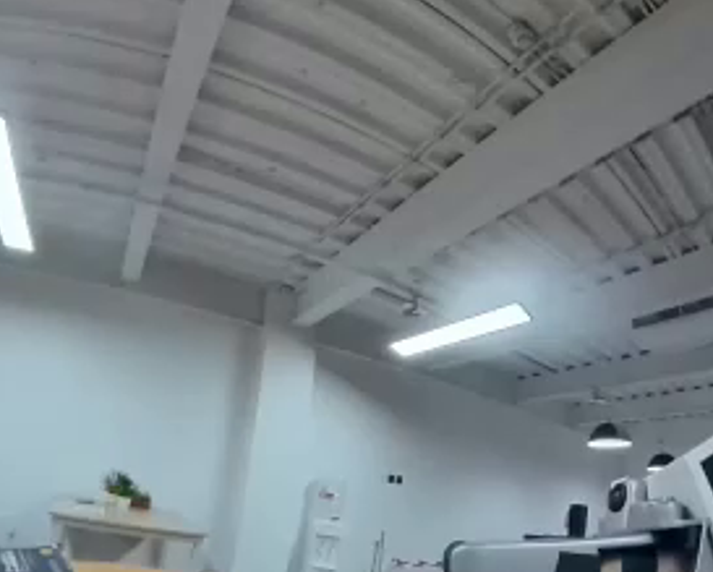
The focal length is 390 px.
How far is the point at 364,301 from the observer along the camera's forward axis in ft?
13.567

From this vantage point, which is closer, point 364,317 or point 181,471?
point 181,471

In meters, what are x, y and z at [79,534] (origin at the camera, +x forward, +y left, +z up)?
(2.062, 2.000, -1.857)

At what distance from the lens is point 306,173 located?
2570 millimetres

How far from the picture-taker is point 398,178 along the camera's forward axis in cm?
262.7

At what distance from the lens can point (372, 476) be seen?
3.942m

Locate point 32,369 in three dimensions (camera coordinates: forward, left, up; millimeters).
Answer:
(2352, 2497, -539)

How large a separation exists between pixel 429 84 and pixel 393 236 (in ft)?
3.300

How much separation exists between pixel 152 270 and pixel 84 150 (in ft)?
4.435

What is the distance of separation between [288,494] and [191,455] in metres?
0.934

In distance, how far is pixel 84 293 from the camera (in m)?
2.849

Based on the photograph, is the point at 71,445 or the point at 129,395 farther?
the point at 129,395

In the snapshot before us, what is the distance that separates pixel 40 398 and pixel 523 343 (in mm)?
4992

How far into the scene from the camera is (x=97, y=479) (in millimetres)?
2349

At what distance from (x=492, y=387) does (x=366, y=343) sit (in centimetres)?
221.5

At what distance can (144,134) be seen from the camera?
7.061ft

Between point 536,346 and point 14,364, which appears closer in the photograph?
point 14,364

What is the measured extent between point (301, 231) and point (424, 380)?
2.578 meters

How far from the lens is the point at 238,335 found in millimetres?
3595

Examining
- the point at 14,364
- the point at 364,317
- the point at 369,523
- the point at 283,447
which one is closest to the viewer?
the point at 14,364

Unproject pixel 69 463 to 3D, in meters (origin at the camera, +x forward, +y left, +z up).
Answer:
(2.256, 2.154, -1.316)

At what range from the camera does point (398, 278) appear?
3.730 m

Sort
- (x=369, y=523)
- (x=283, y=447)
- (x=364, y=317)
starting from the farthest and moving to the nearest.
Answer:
(x=364, y=317) > (x=369, y=523) > (x=283, y=447)
